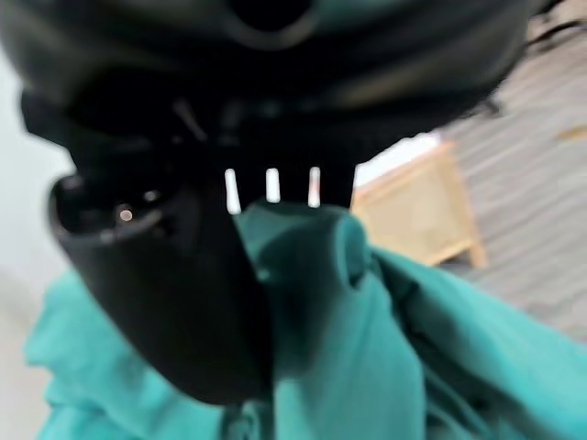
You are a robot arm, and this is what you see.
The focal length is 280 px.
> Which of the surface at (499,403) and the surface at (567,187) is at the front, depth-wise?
surface at (499,403)
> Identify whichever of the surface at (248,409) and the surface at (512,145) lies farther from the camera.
surface at (512,145)
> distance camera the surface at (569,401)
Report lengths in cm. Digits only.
7.5
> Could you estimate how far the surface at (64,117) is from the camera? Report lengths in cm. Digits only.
4.8
